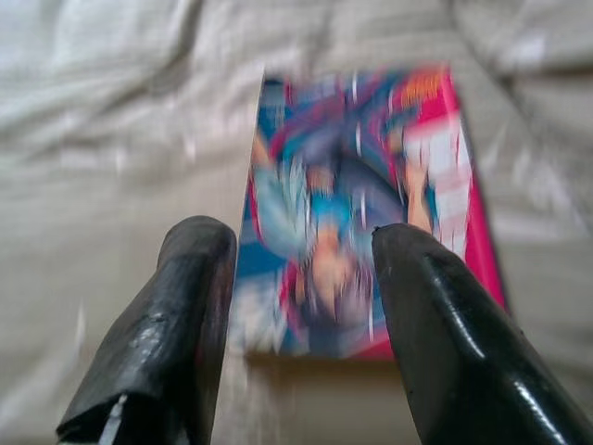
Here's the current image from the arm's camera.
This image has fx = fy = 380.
Looking at the surface at x=168, y=176 and the surface at x=324, y=259, the one further back is the surface at x=168, y=176.
The estimated distance from the surface at x=324, y=259 to the surface at x=269, y=185 is 6.6 cm.
Between the surface at x=107, y=134 and the surface at x=436, y=149, the object deeper in the scene is the surface at x=107, y=134.
The distance between the lens and the surface at x=493, y=307 is 6.2 cm.
The surface at x=269, y=185 appears at a camera distance of 24.8 cm.
The depth at the surface at x=28, y=212 is 27.2 cm.
